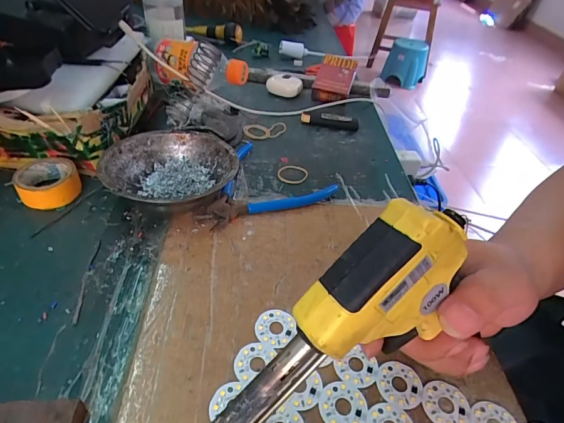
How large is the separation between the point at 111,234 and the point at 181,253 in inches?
2.78

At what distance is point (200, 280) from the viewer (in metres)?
0.30

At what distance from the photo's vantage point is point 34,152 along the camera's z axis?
14.73 inches

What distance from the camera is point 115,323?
269 millimetres

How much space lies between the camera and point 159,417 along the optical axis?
0.729 ft

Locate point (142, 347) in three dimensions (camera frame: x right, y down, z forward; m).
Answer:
(-0.096, 0.094, 0.253)

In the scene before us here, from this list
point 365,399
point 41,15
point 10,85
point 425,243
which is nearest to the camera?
point 425,243

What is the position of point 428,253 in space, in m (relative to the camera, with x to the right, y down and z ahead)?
(0.067, 0.019, 0.168)

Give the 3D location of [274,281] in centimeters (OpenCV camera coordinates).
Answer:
(-0.7, 5.9, 30.6)

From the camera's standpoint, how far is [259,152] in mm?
451

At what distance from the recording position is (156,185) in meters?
0.38

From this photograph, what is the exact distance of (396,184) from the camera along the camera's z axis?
1.408 ft

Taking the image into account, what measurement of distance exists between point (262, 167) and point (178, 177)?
0.10m

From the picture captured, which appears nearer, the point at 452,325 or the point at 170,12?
the point at 452,325

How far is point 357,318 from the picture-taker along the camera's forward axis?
16.4 centimetres

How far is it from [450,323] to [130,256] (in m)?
0.26

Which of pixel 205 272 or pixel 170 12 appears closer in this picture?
pixel 205 272

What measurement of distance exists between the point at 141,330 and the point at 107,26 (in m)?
0.33

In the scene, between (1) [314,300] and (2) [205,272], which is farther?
(2) [205,272]

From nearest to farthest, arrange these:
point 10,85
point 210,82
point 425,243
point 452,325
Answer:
point 425,243 → point 452,325 → point 10,85 → point 210,82

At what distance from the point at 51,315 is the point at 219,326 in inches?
4.86

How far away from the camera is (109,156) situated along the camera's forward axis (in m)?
0.36

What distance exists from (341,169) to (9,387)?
0.36 m
